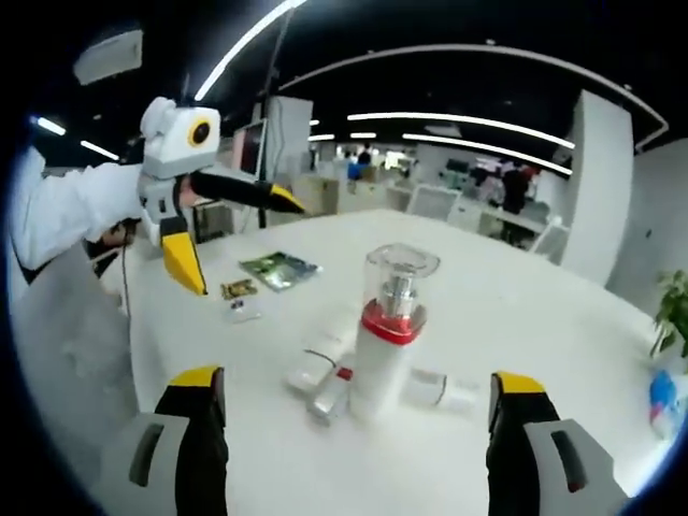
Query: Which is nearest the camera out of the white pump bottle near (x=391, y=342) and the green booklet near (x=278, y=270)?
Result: white pump bottle
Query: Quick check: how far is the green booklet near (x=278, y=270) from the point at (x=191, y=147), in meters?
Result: 0.328
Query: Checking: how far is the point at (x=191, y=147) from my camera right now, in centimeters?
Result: 14.6
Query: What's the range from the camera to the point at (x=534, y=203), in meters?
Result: 2.744
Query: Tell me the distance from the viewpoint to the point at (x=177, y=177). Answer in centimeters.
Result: 15.3
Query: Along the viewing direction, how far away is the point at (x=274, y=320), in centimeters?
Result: 31.6
